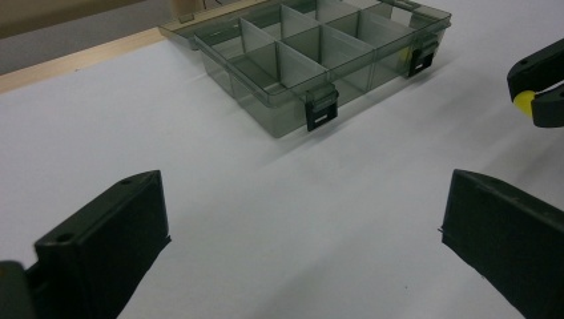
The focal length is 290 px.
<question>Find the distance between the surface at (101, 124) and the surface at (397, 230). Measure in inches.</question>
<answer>9.6 in.</answer>
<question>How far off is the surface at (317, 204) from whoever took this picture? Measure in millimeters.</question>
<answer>182 mm.</answer>
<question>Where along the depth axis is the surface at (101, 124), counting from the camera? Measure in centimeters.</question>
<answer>24.5 cm.</answer>
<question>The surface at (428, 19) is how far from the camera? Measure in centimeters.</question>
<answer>26.8 cm.</answer>
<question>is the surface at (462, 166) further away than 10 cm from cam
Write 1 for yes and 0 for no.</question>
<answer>1</answer>
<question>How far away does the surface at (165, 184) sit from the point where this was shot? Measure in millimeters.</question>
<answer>198 mm.</answer>
